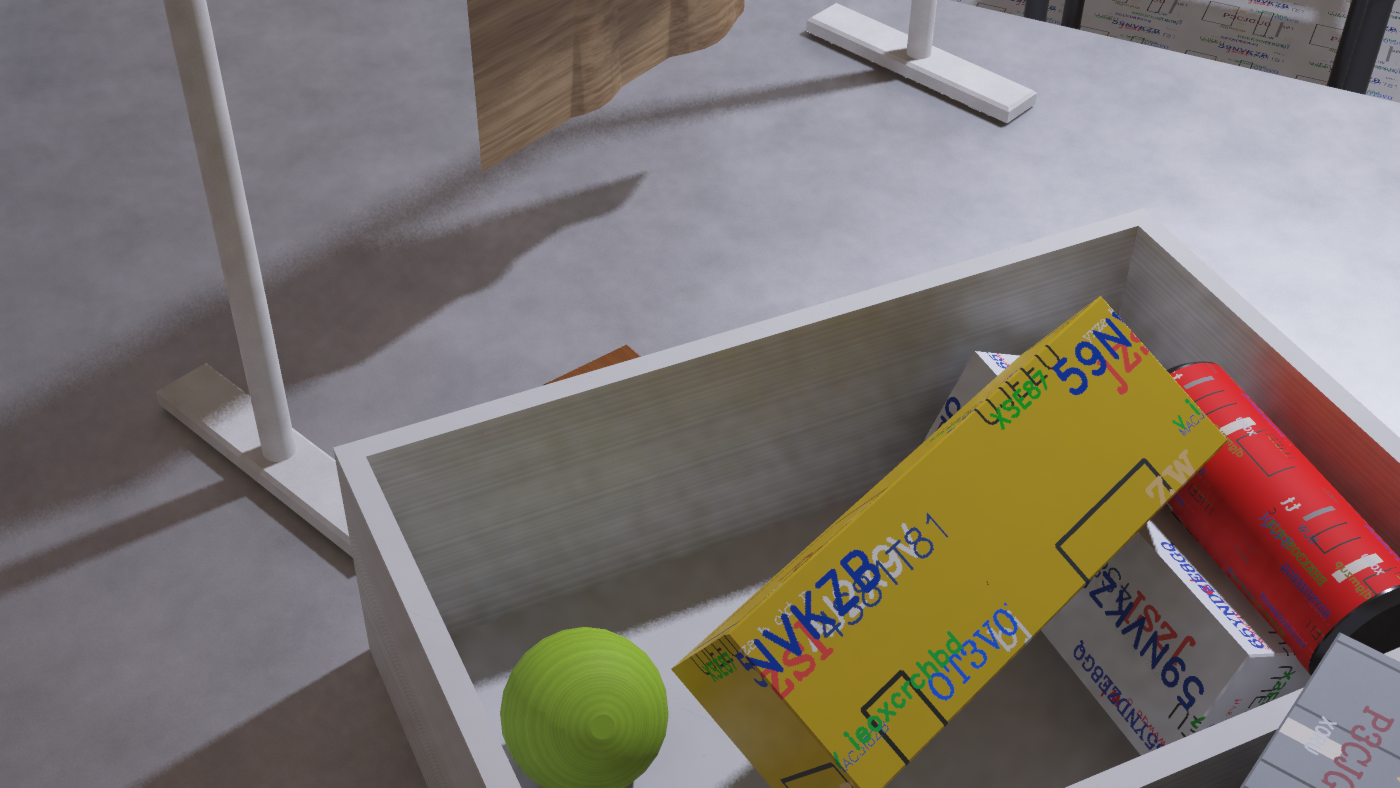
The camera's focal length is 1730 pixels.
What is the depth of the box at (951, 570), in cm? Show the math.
Real size ≈ 21.1 cm
Edges: (746, 756), (1170, 375)
Size in pixels = √((1170 − 746)² + (756 − 375)²) = 570 px
Distance = focal length × real size / size in pixels = 1730 × 21.1 / 570 = 64.0 cm
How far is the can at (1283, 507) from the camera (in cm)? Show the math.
Real size ≈ 5.2 cm
Edges: (1217, 563), (1322, 475)
Size in pixels = √((1322 − 1217)² + (563 − 475)²) = 137 px
Distance = focal length × real size / size in pixels = 1730 × 5.2 / 137 = 65.7 cm
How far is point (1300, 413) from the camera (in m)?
0.71
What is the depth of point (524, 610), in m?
0.76
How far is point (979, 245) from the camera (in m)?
0.97
